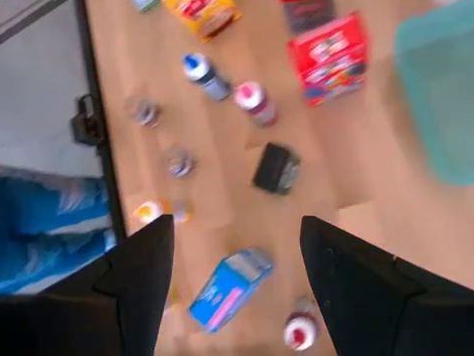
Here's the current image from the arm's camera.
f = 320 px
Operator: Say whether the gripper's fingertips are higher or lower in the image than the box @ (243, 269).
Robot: Higher.
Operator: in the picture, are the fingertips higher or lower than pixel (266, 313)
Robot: Higher.
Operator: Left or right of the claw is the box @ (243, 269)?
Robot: right
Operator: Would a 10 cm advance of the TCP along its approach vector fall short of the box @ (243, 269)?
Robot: Yes.
